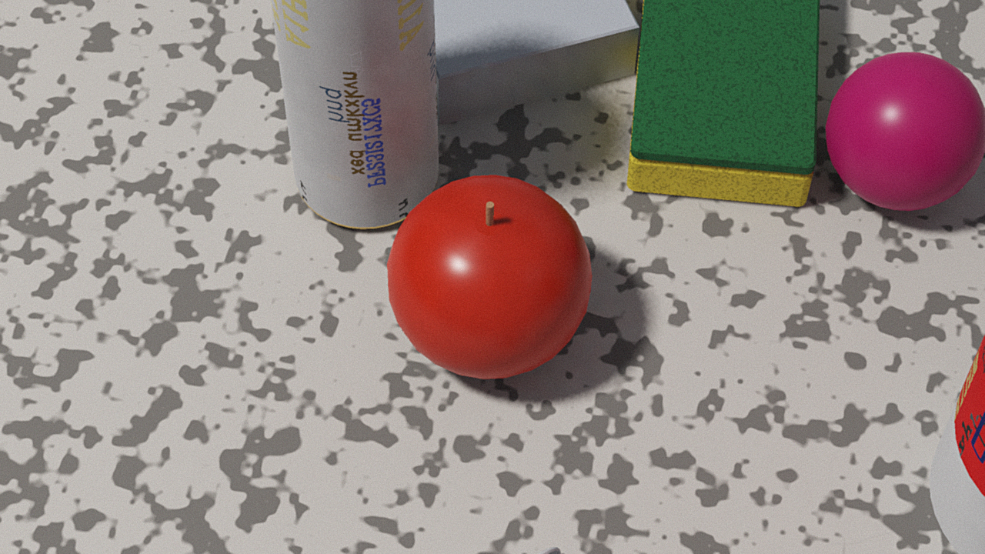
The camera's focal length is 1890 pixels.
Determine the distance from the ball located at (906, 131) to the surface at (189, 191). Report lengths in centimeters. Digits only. 25.9
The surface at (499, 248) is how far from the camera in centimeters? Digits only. 60.8
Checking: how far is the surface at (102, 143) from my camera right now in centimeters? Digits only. 70.9
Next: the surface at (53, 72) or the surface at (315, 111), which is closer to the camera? surface at (315, 111)
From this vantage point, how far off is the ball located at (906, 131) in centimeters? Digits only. 65.1
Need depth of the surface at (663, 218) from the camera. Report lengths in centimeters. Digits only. 69.2
